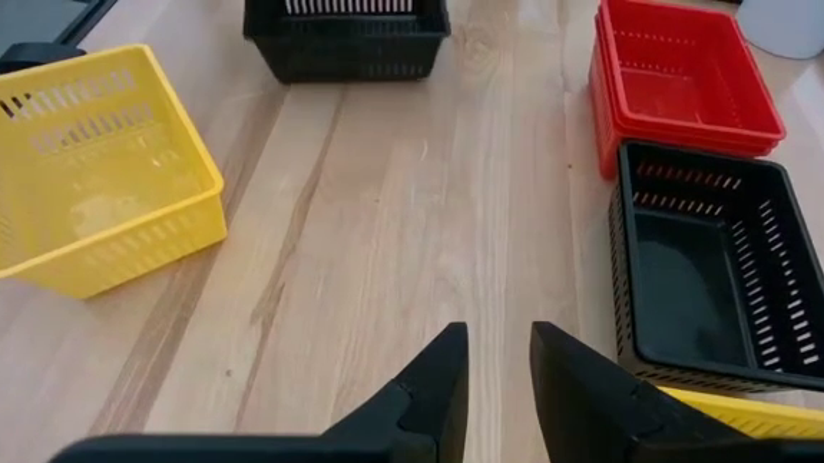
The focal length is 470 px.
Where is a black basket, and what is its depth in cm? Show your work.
Location: (326, 40)
Edge pixels: (254, 41), (440, 41)
Size in pixels = 440 - 254 = 186 px
Actual size ≈ 13.8 cm
Depth = focal length * actual size / size in pixels = 470 * 13.8 / 186 = 34.9 cm
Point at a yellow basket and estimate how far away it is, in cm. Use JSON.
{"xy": [109, 179], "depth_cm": 31.1}
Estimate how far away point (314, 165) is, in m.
0.339
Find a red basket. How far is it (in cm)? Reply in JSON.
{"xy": [682, 95], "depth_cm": 41.4}
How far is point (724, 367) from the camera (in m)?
0.222
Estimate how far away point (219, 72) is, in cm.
38.3
